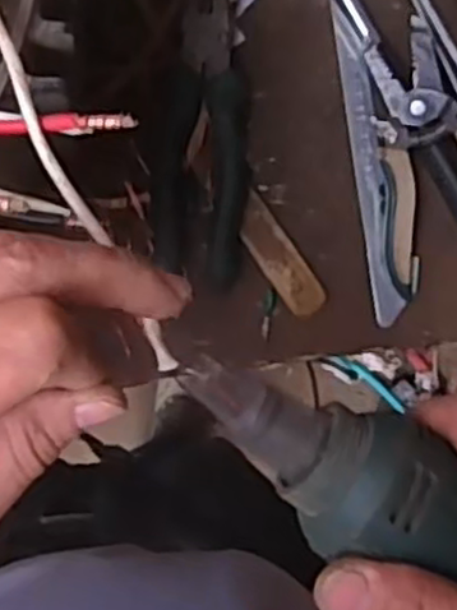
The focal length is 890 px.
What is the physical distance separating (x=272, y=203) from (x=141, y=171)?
84 mm

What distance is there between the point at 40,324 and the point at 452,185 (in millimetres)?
383

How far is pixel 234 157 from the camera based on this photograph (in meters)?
0.526

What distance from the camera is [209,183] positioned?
54.3cm

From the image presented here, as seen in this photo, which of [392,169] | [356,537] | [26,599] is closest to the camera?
[356,537]

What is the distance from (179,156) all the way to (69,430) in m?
0.309

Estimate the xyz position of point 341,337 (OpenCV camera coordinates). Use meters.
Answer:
(0.070, 0.020, 0.567)

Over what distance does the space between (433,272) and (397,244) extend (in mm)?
33

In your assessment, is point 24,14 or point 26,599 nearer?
point 24,14

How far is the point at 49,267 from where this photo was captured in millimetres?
236

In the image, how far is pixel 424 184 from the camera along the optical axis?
0.550m

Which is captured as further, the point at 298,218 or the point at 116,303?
the point at 298,218

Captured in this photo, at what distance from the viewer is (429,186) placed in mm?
551

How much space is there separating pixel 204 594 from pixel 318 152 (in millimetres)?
290

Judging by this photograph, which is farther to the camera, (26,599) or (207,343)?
(207,343)

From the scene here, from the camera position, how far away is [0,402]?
218mm

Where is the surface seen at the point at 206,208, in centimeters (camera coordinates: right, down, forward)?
(-1.4, -5.9, 54.5)

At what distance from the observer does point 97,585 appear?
0.382 metres

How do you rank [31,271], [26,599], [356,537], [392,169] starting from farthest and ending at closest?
1. [392,169]
2. [26,599]
3. [356,537]
4. [31,271]

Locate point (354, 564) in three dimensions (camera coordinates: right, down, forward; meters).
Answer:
(0.034, 0.071, 0.257)

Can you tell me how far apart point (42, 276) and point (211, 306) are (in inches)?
12.43

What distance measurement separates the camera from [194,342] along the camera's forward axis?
0.549m

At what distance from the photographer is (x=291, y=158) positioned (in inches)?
21.92
